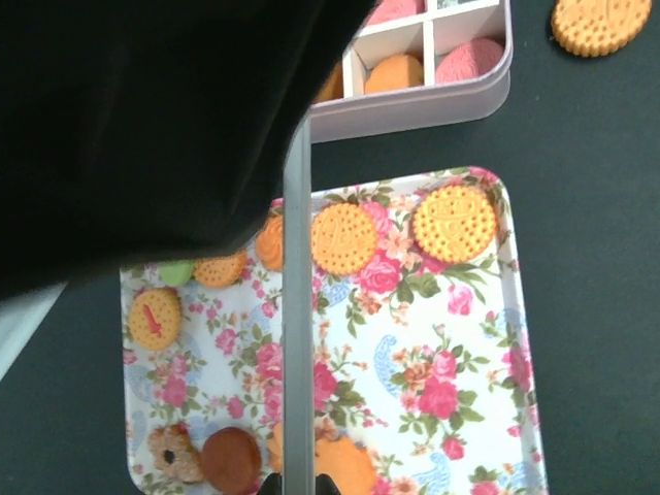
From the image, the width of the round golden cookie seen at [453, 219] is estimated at 4.7 cm.
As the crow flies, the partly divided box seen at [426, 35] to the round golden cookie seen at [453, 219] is 10.6 cm.
